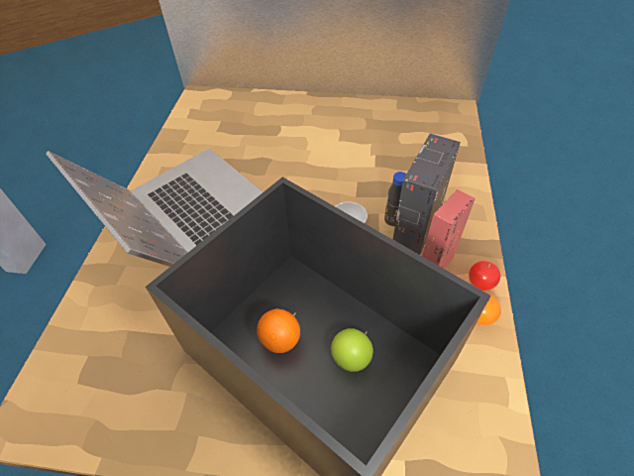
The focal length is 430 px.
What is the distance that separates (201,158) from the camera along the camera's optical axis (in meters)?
1.136

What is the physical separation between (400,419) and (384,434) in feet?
0.725

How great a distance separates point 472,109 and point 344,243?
751 mm

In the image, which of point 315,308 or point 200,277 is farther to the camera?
point 315,308

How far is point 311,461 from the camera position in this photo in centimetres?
63.6

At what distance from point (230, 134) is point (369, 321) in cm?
68.8

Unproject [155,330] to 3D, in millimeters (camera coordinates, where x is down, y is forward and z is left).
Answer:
(179, 834, 312)

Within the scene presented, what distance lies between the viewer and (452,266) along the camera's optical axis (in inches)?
35.93

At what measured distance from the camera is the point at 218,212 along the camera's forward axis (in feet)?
3.311

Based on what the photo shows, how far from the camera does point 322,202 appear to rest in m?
0.735

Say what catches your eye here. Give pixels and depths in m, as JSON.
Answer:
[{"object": "laptop", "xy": [164, 204], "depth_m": 1.030}, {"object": "box", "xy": [424, 190], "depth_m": 0.793}, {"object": "bottle", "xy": [393, 198], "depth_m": 0.922}]

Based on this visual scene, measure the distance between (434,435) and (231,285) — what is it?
1.417 ft

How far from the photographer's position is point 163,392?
758mm

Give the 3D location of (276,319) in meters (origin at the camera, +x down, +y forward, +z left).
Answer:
(0.142, 0.751, 0.070)

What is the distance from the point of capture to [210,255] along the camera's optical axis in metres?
0.705

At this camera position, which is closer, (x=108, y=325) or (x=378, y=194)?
(x=108, y=325)

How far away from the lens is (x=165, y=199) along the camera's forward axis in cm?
104.0

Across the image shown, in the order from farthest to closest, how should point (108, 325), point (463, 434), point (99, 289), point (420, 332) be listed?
point (99, 289), point (108, 325), point (420, 332), point (463, 434)
